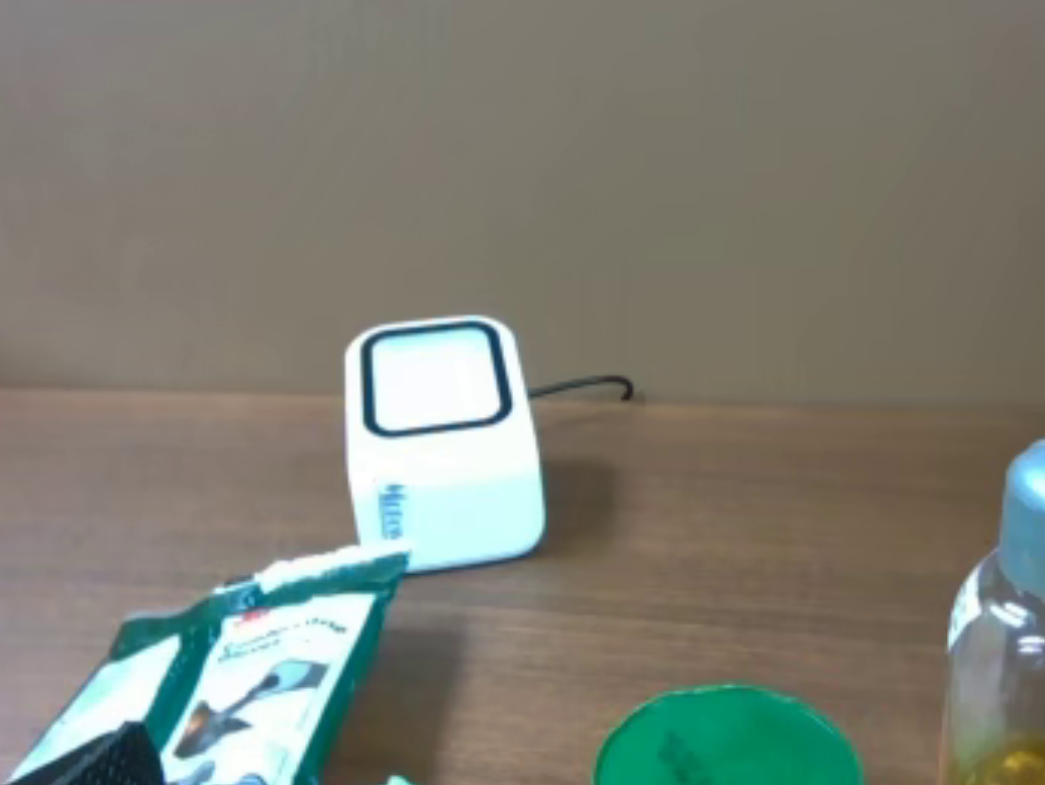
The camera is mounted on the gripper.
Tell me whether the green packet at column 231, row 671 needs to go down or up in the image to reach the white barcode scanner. Up
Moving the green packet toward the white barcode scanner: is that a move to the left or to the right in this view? Right
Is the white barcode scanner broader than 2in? Yes
